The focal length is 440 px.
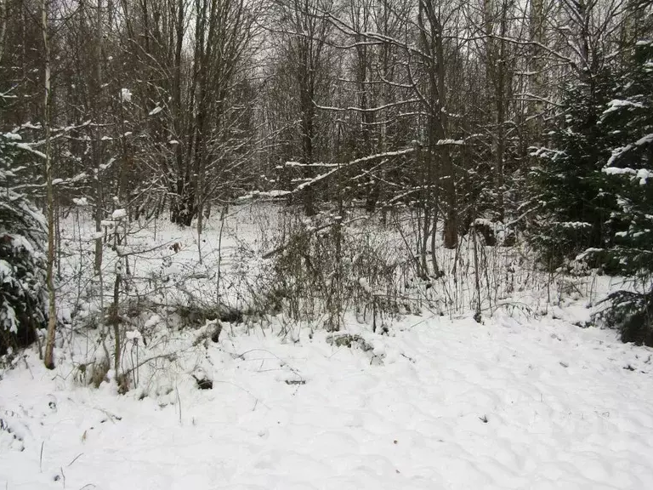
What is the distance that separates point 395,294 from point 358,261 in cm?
87

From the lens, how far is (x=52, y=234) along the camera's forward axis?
164 inches

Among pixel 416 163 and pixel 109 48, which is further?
pixel 109 48

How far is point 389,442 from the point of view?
349 cm

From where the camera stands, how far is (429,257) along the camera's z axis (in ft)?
30.3

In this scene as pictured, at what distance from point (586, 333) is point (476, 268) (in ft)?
5.04

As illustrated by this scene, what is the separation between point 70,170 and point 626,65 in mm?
10705

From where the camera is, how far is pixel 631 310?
17.6 ft

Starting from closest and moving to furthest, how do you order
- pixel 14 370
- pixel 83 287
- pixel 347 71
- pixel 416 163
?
pixel 14 370 < pixel 83 287 < pixel 416 163 < pixel 347 71

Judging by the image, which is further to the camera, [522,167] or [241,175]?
[241,175]

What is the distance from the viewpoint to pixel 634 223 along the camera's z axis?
5.12m

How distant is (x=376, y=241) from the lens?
27.9 ft

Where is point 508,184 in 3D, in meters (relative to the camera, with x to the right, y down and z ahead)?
(4.67, -1.57, 11.70)

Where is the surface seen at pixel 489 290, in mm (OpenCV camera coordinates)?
(2363, 667, 6614)

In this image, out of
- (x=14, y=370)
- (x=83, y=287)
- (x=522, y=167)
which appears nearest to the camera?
(x=14, y=370)

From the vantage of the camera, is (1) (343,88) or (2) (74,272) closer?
(2) (74,272)

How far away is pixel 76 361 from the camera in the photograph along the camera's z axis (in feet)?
15.1

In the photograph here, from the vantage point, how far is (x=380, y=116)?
16.8 metres

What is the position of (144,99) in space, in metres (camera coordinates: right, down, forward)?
(-5.27, -4.18, 12.16)

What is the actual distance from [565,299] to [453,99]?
480 cm

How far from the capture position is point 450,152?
8448mm

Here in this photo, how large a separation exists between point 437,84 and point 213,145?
7161 mm

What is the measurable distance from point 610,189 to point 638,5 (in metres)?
2.65
